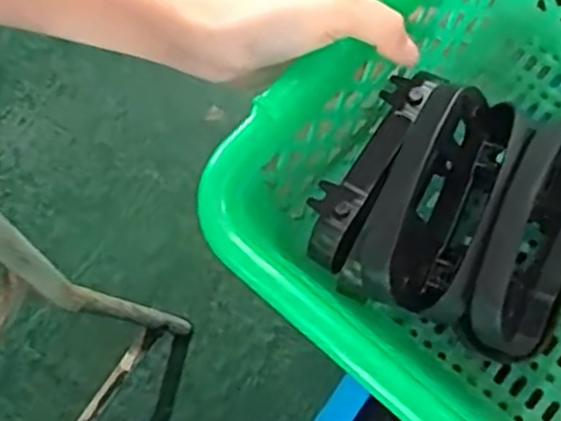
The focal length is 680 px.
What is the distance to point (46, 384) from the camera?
0.946 meters

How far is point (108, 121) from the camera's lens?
1.054 metres

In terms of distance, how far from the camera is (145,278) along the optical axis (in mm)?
981

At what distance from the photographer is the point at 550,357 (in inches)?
13.23

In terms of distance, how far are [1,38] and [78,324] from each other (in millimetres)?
491

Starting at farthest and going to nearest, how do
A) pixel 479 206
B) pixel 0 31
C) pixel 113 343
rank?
1. pixel 0 31
2. pixel 113 343
3. pixel 479 206

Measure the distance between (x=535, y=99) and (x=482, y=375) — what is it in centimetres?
16.1

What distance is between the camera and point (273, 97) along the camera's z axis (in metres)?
0.300

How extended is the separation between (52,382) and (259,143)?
0.761 metres

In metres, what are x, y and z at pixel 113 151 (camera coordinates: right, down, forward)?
(-0.253, -0.090, 1.042)

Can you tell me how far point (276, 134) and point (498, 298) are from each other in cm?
12.4

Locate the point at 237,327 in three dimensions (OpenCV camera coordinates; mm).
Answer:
(-60, 164, 969)

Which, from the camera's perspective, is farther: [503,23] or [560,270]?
[503,23]

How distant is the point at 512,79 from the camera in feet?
1.301

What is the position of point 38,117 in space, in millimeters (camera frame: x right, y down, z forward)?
(-374, -145, 1067)

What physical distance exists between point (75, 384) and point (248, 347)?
23.9cm

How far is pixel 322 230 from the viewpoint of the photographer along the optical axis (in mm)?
326

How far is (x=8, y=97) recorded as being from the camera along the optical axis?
1076 millimetres

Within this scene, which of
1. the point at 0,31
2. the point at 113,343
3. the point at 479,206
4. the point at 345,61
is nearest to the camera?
the point at 345,61

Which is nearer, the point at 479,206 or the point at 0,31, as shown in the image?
the point at 479,206

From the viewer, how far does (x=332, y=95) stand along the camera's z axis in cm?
32.0

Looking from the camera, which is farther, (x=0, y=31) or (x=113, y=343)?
(x=0, y=31)

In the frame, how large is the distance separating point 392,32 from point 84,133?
32.68 inches
